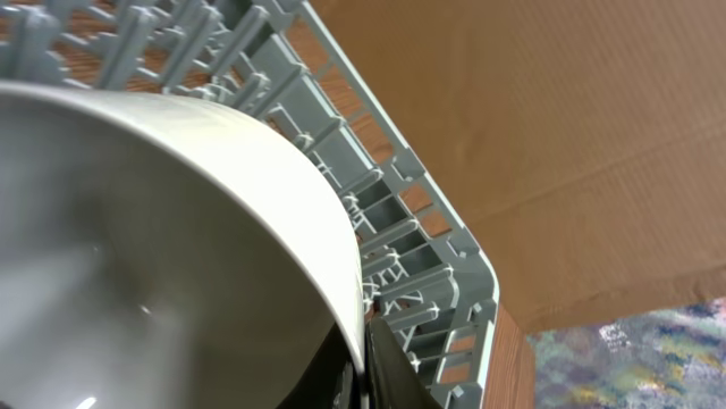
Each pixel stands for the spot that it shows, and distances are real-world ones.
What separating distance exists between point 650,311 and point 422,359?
1.239 ft

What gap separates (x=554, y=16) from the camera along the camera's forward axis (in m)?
0.405

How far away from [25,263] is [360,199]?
0.922 ft

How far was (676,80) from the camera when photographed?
0.384m

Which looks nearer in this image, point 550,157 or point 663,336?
point 550,157

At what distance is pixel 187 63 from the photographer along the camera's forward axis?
0.268 m

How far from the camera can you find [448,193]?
54.2 cm

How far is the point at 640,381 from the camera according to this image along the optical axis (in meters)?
0.541

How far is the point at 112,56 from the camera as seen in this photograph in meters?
0.227

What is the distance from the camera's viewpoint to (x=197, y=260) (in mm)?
137

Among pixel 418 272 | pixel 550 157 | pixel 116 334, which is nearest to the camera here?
pixel 116 334

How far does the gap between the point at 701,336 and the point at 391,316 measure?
0.464m

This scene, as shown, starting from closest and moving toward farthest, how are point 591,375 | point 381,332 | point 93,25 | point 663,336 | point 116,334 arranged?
point 381,332
point 116,334
point 93,25
point 663,336
point 591,375

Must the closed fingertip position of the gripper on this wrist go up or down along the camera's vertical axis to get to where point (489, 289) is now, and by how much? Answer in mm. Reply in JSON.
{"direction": "down", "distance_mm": 47}

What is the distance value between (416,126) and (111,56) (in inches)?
14.91

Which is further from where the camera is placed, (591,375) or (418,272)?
(591,375)

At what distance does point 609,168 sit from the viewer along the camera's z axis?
441 millimetres

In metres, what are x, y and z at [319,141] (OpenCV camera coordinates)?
(-0.037, -0.056, 0.335)

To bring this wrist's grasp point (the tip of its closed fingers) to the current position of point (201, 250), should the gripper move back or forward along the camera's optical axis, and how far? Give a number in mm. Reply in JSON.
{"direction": "forward", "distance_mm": 41}

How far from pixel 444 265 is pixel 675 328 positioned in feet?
1.324

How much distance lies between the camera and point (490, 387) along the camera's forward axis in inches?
17.78

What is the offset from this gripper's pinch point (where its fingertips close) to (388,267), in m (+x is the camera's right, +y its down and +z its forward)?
(0.027, 0.025, 0.245)

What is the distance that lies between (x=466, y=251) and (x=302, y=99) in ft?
0.713

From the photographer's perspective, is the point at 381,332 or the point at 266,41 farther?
the point at 266,41

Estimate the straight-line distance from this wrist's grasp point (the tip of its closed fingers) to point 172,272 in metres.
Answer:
0.082

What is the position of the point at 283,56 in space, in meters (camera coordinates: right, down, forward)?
(-0.072, -0.137, 0.342)

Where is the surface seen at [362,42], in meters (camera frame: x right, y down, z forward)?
(0.003, -0.221, 0.507)
